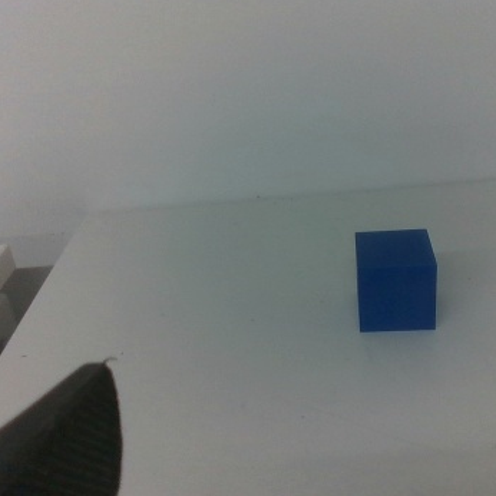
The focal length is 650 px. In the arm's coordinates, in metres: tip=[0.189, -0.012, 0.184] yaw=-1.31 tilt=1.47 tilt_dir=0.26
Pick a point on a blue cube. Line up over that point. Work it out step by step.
Blue cube: at (394, 280)
Where the gripper would land: below the image
Gap right in the image ≈ 0.052 m
Gap up in the image ≈ 0.253 m
Image right, in the arm's axes = (cos(yaw), sin(yaw)) = (cos(-1.31), sin(-1.31)) = (0.258, -0.966)
Image up, in the arm's axes = (-sin(yaw), cos(yaw)) = (0.966, 0.258)
Move = gap right · image right + gap up · image up = 0.052 · (0.258, -0.966) + 0.253 · (0.966, 0.258) = (0.258, 0.015) m
Goal = tip + move = (0.189, -0.012) + (0.258, 0.015) = (0.447, 0.003) m
Distance to move = √(0.258² + 0.015²) = 0.258 m
Lined up to begin with (within 0.02 m)? 0.258 ≥ 0.02, so no
